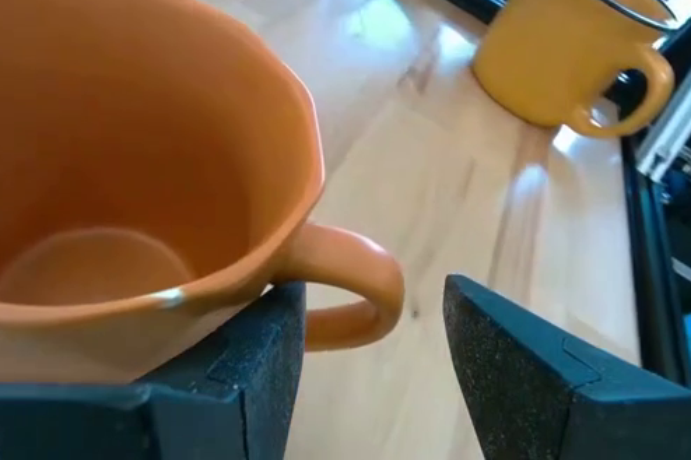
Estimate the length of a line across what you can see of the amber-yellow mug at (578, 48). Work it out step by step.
Real size ≈ 12.9 cm
Opposite edges: (507, 1), (663, 105)
Size in the image = √((663 - 507)² + (105 - 1)²) = 187 px
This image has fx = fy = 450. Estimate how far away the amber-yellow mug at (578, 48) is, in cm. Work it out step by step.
Distance from the camera = focal length × real size / size in the image = 450 × 12.9 / 187 = 31.0 cm
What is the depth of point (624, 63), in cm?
30.3
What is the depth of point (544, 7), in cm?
30.4
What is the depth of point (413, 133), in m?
0.28
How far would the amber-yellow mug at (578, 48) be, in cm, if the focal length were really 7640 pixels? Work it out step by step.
Distance from the camera = focal length × real size / size in the image = 7640 × 12.9 / 187 = 527.0 cm
